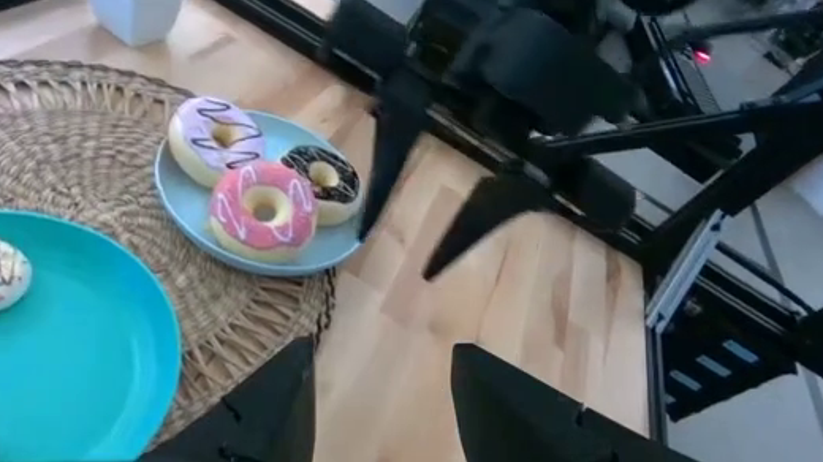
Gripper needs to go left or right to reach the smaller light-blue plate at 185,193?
left
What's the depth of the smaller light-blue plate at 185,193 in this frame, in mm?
407
